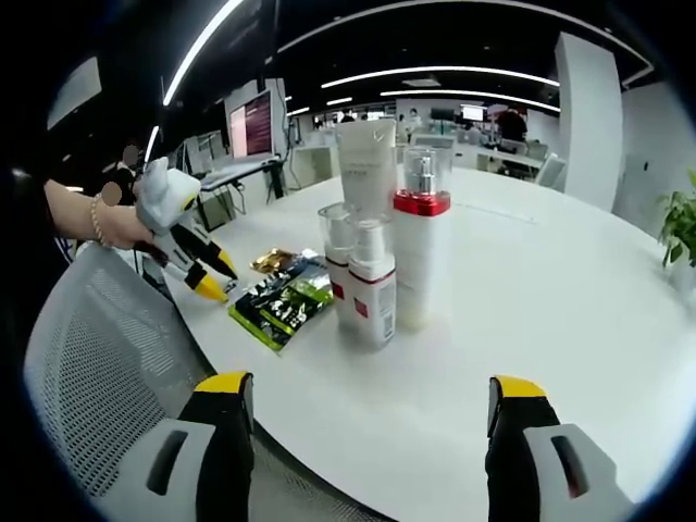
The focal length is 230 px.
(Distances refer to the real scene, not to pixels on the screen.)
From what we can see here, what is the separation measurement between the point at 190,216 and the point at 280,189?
2.141ft

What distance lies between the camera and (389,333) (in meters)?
0.206

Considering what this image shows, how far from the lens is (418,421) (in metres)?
0.145

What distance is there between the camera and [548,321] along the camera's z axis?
0.656 ft

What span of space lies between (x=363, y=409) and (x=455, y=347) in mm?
103

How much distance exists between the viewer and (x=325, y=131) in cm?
290.9

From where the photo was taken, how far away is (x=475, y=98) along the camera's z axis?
347.5cm

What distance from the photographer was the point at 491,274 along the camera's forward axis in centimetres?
28.3

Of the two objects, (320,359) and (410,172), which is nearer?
(410,172)

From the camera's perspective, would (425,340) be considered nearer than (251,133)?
Yes

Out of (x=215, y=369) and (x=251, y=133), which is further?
(x=251, y=133)

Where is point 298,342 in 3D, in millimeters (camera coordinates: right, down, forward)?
(-64, 73, 221)

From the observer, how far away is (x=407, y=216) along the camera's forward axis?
6.35 inches

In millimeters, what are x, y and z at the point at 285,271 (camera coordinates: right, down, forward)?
(-110, 1, 320)

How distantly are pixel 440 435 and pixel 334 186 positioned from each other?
2.465ft

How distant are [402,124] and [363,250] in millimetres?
5437

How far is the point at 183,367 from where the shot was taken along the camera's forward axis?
7.68 inches

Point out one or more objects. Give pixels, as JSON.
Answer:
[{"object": "mesh chair", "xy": [109, 348]}]
